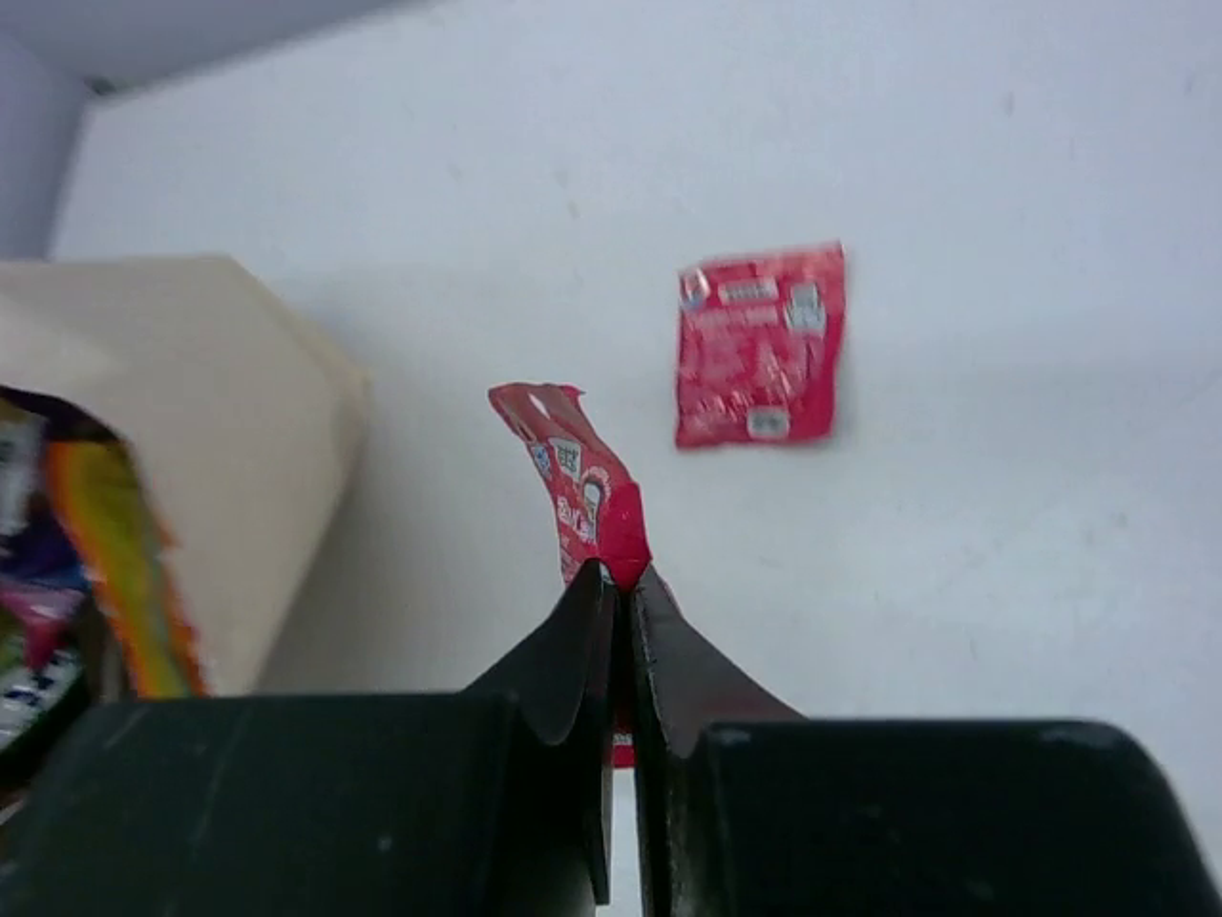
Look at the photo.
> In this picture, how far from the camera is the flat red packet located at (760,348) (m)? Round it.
Approximately 0.40 meters
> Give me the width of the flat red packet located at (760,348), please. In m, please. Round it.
Approximately 0.09 meters
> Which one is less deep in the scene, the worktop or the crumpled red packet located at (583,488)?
The crumpled red packet
